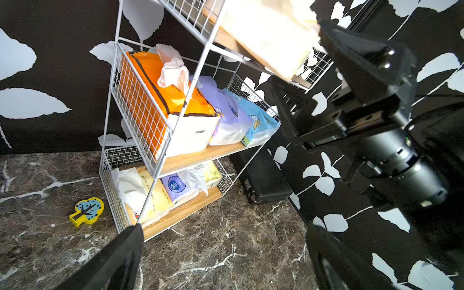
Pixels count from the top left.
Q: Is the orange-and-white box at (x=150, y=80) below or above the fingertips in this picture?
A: above
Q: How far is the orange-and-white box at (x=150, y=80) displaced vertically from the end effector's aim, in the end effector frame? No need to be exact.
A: up: 57 mm
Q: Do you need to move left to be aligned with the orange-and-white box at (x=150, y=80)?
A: yes
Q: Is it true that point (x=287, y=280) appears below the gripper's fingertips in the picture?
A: yes
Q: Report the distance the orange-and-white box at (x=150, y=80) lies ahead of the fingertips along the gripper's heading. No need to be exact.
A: 165 mm
